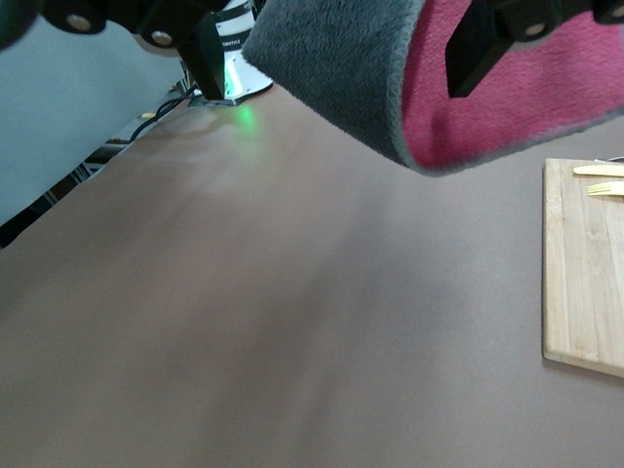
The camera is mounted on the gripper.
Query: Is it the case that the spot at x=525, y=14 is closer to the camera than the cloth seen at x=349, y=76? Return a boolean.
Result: true
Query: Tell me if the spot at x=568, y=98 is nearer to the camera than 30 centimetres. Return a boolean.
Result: true
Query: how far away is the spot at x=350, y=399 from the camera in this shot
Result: about 37.6 centimetres
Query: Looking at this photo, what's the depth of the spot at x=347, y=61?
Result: about 16.0 centimetres
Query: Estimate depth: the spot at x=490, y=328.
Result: about 40.2 centimetres
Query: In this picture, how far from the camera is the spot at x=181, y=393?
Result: about 41.0 centimetres
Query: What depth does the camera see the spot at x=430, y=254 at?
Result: about 48.8 centimetres
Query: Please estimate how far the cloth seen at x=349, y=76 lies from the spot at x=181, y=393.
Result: about 38.1 centimetres
